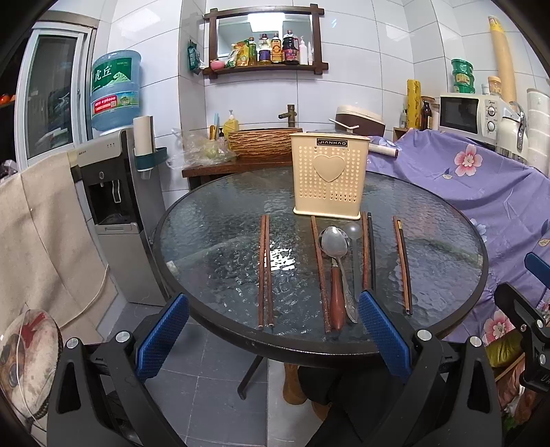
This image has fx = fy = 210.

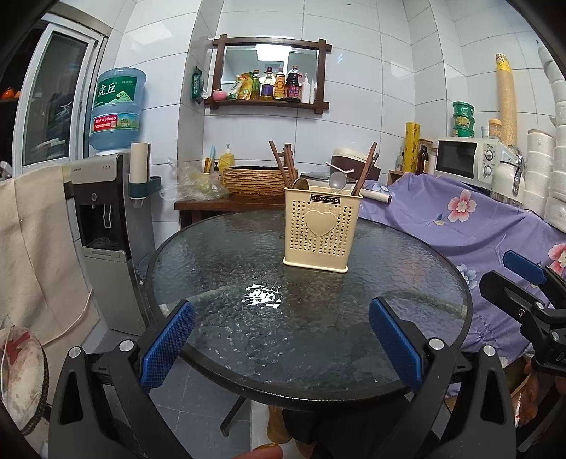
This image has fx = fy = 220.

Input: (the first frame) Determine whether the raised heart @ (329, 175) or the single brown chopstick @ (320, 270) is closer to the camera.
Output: single brown chopstick
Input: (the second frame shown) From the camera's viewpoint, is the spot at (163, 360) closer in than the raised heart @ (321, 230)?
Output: yes
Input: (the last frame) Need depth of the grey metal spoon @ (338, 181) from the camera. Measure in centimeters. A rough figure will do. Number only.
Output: 42
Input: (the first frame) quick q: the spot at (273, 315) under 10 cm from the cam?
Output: no
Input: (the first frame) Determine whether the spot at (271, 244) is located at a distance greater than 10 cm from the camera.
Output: yes
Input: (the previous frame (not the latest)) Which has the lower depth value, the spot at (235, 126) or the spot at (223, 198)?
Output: spot at (223, 198)
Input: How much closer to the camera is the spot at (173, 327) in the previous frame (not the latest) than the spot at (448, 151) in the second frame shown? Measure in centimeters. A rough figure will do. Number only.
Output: 79
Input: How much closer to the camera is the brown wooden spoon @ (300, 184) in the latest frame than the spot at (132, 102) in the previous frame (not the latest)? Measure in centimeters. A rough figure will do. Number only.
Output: 24
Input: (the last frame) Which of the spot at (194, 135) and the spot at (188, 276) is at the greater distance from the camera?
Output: spot at (194, 135)
